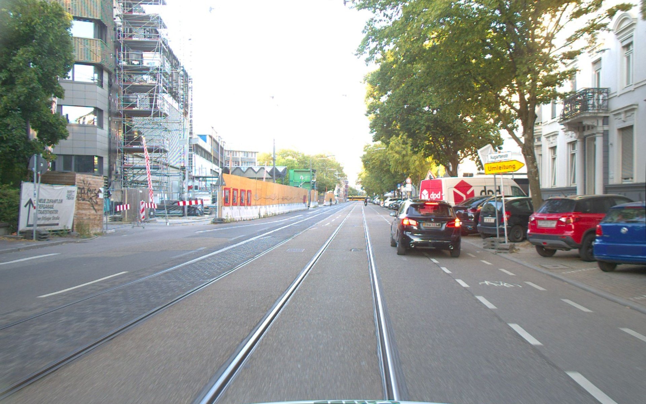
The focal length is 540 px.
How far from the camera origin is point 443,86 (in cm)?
2124

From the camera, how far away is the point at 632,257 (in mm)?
10825

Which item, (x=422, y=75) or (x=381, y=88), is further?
(x=422, y=75)

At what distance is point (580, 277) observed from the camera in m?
10.7

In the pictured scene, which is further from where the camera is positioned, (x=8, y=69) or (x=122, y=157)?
(x=122, y=157)

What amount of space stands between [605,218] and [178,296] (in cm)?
887

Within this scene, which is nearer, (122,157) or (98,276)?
(98,276)

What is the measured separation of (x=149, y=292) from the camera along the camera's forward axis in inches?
348

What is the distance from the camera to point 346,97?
2300cm

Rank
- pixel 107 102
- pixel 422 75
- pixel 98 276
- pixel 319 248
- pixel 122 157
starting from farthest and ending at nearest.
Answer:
pixel 122 157 → pixel 107 102 → pixel 422 75 → pixel 319 248 → pixel 98 276

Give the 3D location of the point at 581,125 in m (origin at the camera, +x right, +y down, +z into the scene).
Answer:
(12.15, -3.34, 26.02)

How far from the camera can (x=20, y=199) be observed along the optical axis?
787 inches

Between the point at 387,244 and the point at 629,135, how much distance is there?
11.9 m

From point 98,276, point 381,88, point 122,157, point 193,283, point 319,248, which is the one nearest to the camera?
point 193,283

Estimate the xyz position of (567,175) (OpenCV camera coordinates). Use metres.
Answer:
(12.63, -1.14, 28.68)

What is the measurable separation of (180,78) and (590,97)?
32152mm

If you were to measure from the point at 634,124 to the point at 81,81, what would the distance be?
36.4m

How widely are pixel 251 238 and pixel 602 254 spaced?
1317 centimetres

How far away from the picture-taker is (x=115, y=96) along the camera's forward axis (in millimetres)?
45764

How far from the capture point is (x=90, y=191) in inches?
943

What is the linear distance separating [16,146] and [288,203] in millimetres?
45021

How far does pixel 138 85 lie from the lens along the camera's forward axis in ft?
149

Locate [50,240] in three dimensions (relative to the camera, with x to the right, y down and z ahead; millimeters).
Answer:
(-10185, 1478, 19961)
